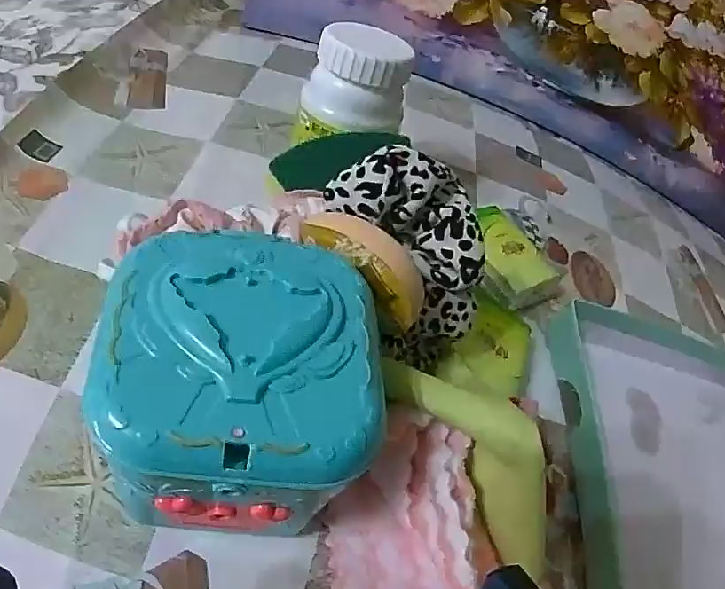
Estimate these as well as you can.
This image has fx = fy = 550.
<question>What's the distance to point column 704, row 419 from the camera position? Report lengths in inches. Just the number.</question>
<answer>12.4</answer>
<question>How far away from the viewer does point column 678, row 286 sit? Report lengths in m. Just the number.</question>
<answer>0.408</answer>
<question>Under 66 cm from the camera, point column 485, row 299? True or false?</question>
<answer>true</answer>
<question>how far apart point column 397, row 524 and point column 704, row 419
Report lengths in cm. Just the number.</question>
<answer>25.2</answer>
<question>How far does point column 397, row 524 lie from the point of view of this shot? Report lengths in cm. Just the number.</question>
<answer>20.2</answer>
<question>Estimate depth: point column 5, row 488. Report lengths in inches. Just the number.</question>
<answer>6.6</answer>
